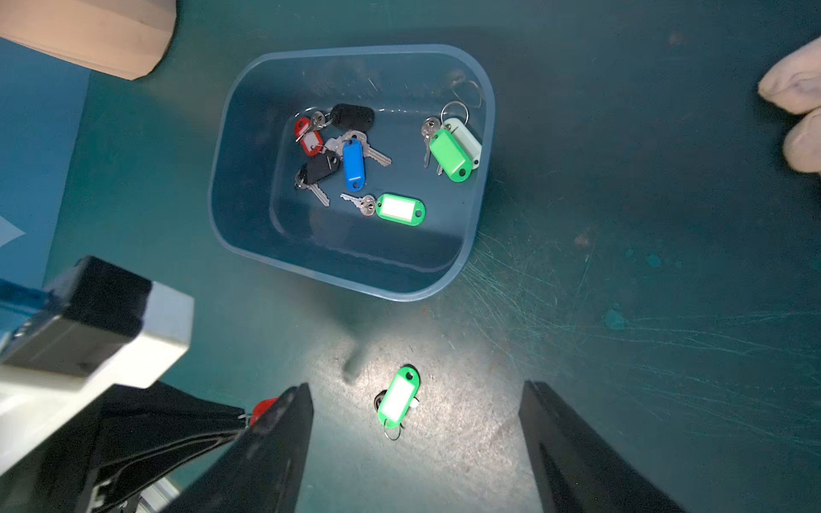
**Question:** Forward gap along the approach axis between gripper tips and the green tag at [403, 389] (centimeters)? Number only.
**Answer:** 11.0

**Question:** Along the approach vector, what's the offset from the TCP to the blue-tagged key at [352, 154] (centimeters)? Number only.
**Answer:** 22.9

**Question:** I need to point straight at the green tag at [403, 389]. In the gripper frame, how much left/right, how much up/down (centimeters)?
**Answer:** left 1.1; down 12.6

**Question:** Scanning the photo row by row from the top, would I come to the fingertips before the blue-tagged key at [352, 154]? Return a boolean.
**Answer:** false

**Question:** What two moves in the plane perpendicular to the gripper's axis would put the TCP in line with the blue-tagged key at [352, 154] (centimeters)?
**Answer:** left 6.3; up 3.8

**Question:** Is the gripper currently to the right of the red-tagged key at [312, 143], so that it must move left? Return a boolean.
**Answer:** true

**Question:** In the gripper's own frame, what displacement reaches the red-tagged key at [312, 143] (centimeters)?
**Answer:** left 10.9; up 4.4; forward 25.4

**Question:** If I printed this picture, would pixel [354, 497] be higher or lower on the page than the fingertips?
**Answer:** lower

